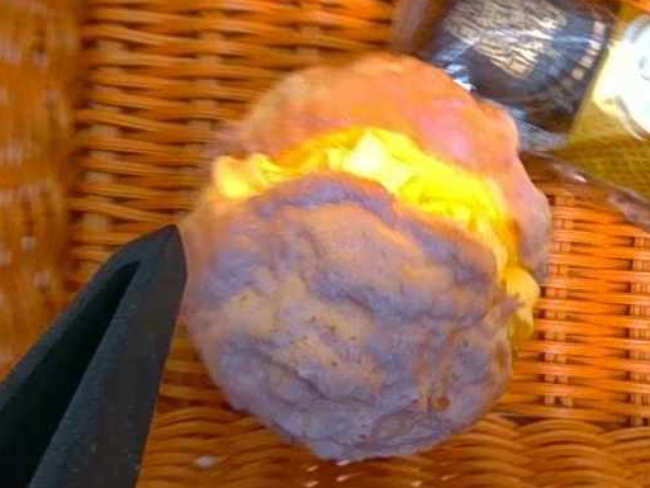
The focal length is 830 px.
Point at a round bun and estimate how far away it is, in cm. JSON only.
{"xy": [361, 270], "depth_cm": 14.9}
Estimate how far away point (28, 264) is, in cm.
19.7
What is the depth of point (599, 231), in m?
0.21
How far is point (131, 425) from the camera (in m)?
0.10
